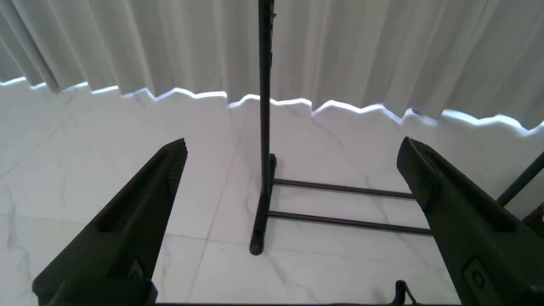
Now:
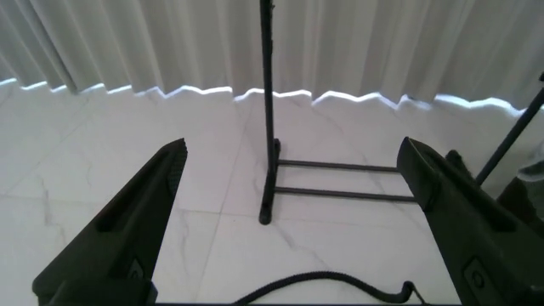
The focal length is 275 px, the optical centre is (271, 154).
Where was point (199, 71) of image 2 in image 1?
[192, 74]
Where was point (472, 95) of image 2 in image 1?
[481, 112]
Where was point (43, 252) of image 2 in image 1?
[1, 283]
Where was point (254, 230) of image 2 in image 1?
[243, 261]
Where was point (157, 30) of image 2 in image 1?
[147, 28]
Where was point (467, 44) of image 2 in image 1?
[481, 59]
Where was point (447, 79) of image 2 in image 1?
[457, 94]
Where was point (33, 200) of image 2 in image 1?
out of view
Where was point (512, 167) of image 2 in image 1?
[524, 196]
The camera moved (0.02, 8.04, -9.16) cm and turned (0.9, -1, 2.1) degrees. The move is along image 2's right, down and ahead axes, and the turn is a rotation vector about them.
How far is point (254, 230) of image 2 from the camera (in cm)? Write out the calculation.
In image 1: (243, 261)
Lens distortion: small
Corrected for the turn = (243, 261) rotated by (-0.9, 1, -2.1) degrees = (252, 267)
Disparity in y = 267 − 230 = 37 px
Pixels from centre = 267 − 154 = 113 px
Depth = (focal length × move down − pixels from centre × move ahead) / disparity = (275 × 8.04 − 113 × (-9.16)) / 37 = (2211 − (-1035.08)) / 37 = 3246.08 / 37 = 87.7 cm
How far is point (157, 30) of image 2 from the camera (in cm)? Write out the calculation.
In image 1: (147, 28)
Lens distortion: small
Corrected for the turn = (147, 28) rotated by (-0.9, 1, -2.1) degrees = (149, 39)
Disparity in y = 39 − 30 = 9 px, too small to triangulate
Depth ≈ 133.5 cm
